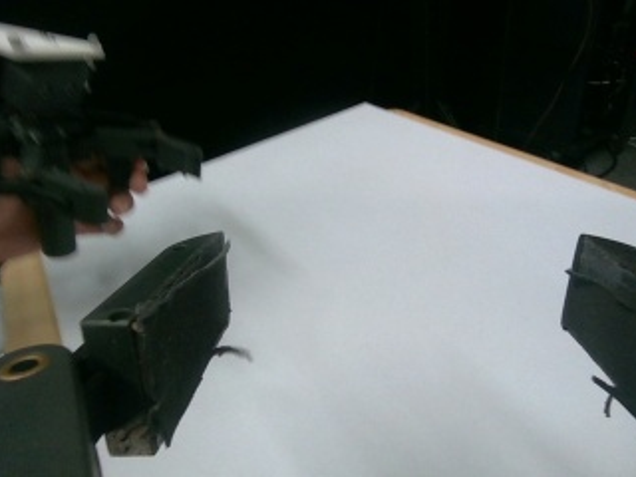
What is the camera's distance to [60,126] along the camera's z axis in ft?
1.056

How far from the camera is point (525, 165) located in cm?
48.3

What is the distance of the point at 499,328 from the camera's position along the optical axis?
305 mm

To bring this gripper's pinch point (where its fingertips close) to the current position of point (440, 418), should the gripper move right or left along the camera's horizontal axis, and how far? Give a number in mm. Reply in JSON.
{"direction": "right", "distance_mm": 57}

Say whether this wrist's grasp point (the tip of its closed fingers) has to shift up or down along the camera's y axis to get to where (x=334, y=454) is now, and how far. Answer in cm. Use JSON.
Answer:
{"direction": "down", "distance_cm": 12.1}

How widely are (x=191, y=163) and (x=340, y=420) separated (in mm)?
219

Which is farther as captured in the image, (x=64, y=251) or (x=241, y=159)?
(x=241, y=159)

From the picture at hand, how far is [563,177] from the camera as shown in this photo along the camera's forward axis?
0.450 meters

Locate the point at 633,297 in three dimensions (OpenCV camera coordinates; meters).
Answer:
(0.056, 0.011, 0.073)

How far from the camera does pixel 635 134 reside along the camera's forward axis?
1.742m

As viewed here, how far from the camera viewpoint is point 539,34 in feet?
4.237

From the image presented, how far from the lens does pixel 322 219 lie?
1.491ft

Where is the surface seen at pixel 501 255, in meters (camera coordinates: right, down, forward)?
(0.162, 0.015, 0.368)

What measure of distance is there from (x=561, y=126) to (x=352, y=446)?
1577 mm

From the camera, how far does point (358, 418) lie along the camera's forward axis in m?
0.270

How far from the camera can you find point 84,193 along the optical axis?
0.837 feet

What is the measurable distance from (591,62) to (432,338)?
147.1 cm

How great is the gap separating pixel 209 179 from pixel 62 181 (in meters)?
0.311

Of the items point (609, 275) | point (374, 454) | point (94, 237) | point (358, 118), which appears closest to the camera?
point (609, 275)

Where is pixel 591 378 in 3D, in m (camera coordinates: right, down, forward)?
(0.175, 0.090, 0.262)

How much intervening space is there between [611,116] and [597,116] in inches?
1.89

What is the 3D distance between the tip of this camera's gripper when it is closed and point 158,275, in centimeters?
5.7

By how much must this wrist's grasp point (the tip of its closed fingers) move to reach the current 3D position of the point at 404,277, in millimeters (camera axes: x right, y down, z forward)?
(56, 27, 254)

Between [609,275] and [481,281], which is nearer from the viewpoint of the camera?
[609,275]

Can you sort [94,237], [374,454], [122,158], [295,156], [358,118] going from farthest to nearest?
[358,118] → [295,156] → [94,237] → [122,158] → [374,454]

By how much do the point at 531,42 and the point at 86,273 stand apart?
55.95 inches

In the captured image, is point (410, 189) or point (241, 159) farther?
point (241, 159)
